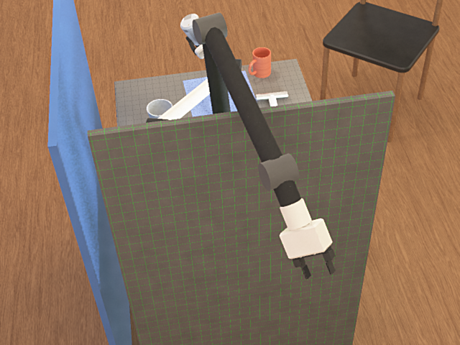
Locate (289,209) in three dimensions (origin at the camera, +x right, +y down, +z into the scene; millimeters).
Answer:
(123, 77, 1449)

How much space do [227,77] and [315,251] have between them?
0.438 meters

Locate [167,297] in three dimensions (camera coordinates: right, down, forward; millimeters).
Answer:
(-181, 363, 2036)

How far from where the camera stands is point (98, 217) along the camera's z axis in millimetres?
2169

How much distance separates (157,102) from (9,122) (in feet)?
5.222

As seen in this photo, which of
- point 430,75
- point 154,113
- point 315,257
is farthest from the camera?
point 430,75

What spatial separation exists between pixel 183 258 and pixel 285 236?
1.685 ft

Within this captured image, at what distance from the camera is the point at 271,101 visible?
2427 mm

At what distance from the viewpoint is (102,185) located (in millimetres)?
1668

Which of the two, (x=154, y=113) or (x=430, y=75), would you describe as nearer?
(x=154, y=113)

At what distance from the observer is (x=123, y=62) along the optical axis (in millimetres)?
3996

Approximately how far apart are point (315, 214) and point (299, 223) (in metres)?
0.429

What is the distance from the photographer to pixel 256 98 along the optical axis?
2446mm

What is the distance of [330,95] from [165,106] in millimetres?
1565

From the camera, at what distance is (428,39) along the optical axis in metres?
3.276

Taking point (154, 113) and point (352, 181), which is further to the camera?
point (154, 113)

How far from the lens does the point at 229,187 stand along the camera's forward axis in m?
1.743

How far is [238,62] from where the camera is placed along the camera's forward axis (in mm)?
2216

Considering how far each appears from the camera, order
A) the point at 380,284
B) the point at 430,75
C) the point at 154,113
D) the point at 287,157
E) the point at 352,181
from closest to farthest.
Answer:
1. the point at 287,157
2. the point at 352,181
3. the point at 154,113
4. the point at 380,284
5. the point at 430,75

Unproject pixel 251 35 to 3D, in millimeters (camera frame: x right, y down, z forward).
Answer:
(126, -811, 4137)

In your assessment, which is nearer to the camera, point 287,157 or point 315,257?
point 287,157

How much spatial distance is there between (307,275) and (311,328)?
2.743 feet

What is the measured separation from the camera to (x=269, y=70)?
2.551 meters
